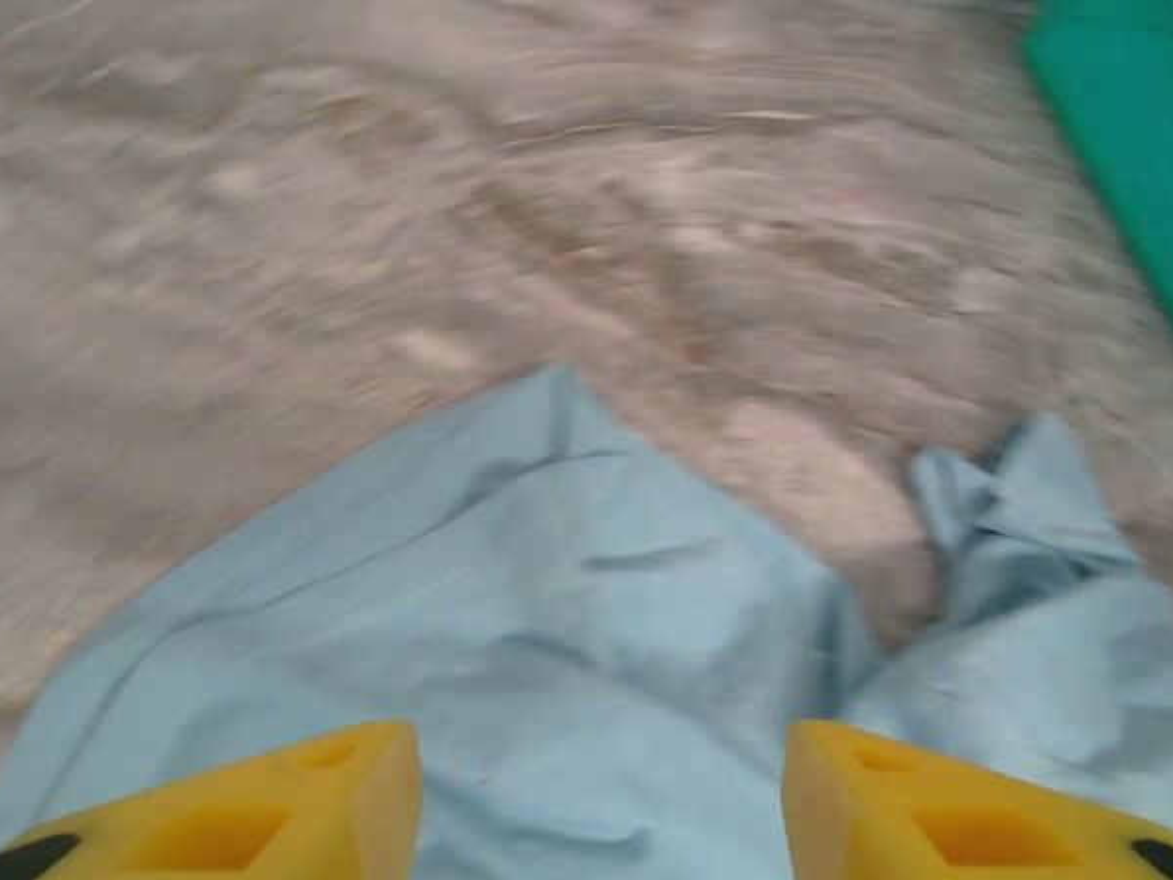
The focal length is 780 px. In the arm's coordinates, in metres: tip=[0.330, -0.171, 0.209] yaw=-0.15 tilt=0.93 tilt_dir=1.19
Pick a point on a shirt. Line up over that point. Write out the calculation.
Shirt: at (581, 630)
Going straight down, the gripper lands at: (437, 813)
Gap right in the picture ≈ 0.048 m
Gap up in the picture ≈ 0.065 m
Picture right, in the arm's axes = (cos(yaw), sin(yaw)) = (cos(-0.15), sin(-0.15)) = (0.989, -0.149)
Picture up, in the arm's axes = (-sin(yaw), cos(yaw)) = (0.149, 0.989)
Move = gap right × picture right + gap up × picture up = 0.048 × (0.989, -0.149) + 0.065 × (0.149, 0.989) = (0.057, 0.057) m
Target = tip + move = (0.330, -0.171) + (0.057, 0.057) = (0.387, -0.114) m
Length of the move = √(0.057² + 0.057²) = 0.081 m
Lined up before moving (within 0.02 m)? 0.081 ≥ 0.02, so no
